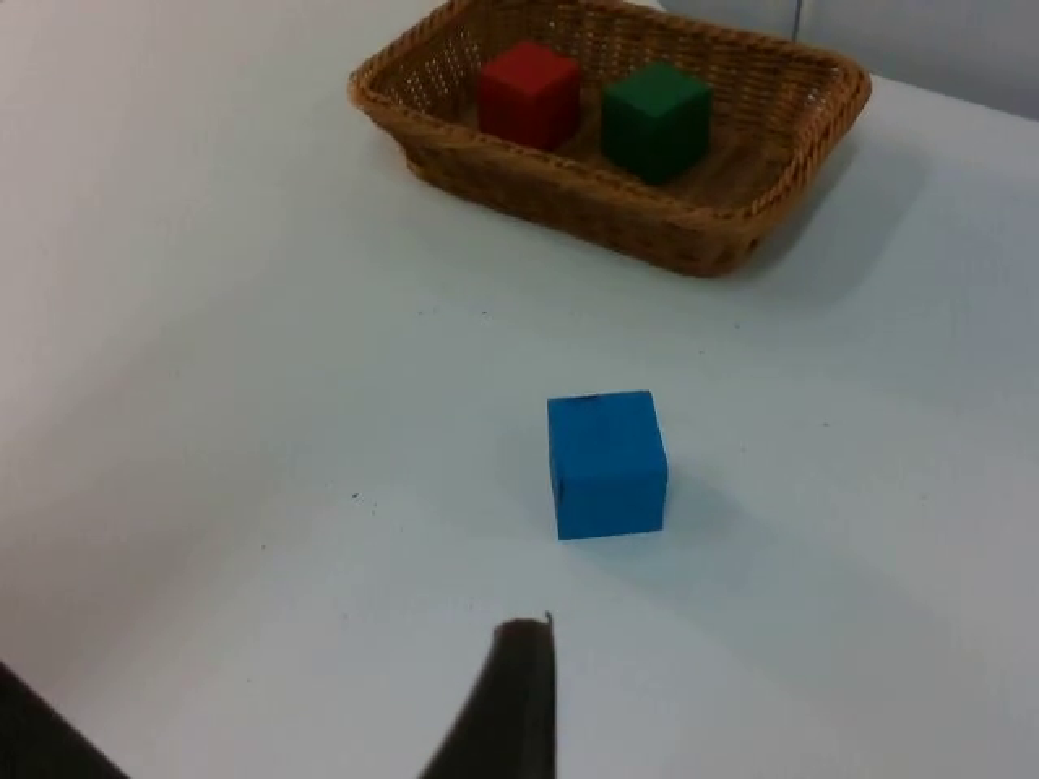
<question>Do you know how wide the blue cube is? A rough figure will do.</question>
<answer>About 2 inches.</answer>
